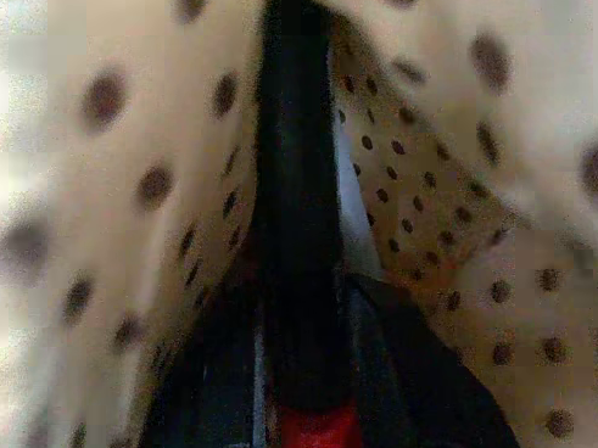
Question: Estimate the distance from the camera to the point at x=462, y=374. No need to be exact.
Answer: approx. 0.07 metres

Question: Estimate the distance from the camera to the point at x=512, y=281. No need to be exact.
Answer: approx. 0.09 metres

Question: Estimate the distance from the camera to the slim dark marker seen at x=294, y=202. No need to be exact.
Answer: approx. 0.09 metres

